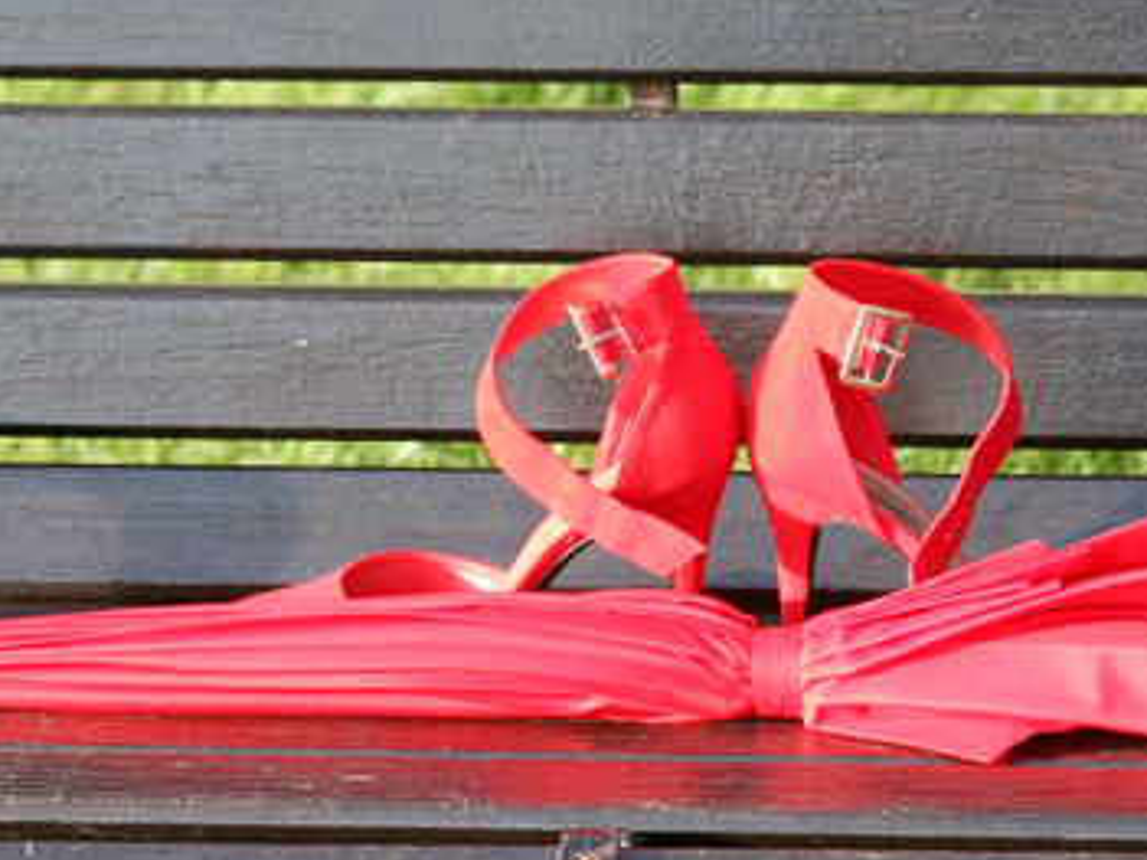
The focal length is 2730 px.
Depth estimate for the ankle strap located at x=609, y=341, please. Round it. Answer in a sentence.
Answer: The ankle strap located at x=609, y=341 has a depth from the camera of 1.3 m.
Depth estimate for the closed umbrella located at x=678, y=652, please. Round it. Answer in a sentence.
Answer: The closed umbrella located at x=678, y=652 has a depth from the camera of 1.2 m.
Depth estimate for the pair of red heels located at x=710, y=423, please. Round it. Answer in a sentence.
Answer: The pair of red heels located at x=710, y=423 has a depth from the camera of 1.3 m.
